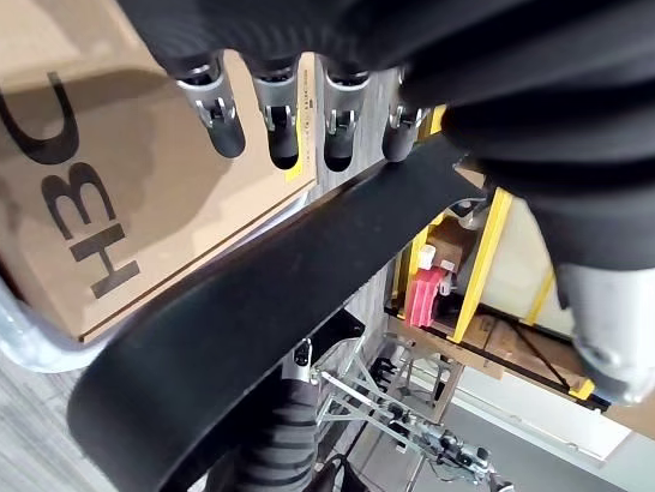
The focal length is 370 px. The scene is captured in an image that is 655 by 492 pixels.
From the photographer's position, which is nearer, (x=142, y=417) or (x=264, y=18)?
(x=264, y=18)

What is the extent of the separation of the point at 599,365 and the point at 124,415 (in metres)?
0.125

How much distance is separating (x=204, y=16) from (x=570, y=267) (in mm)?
80

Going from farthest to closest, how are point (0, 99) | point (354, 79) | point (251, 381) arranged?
1. point (0, 99)
2. point (354, 79)
3. point (251, 381)

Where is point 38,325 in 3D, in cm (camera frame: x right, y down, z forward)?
(-22.7, 6.3, 28.8)

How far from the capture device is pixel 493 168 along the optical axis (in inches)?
2.68

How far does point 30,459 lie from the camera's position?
0.825 m

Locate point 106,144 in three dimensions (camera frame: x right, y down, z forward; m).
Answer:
(-0.143, -0.065, 0.240)

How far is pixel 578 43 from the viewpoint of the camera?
0.041 metres

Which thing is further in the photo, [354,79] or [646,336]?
[354,79]

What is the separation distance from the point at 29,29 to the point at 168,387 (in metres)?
0.209

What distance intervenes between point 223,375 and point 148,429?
24 mm

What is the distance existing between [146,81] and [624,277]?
10.83 inches

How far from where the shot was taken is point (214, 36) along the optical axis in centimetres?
7.2

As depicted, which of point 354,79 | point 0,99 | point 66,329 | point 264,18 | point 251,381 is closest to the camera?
point 264,18

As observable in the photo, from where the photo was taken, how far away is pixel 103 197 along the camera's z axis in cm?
25.0

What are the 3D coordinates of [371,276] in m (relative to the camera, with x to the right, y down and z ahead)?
(0.014, 0.010, 0.119)

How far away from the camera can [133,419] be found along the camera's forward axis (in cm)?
9.8

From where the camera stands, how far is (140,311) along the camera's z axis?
0.352ft

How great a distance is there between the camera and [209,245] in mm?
342

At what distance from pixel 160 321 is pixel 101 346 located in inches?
11.59

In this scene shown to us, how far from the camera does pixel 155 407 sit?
3.80 inches
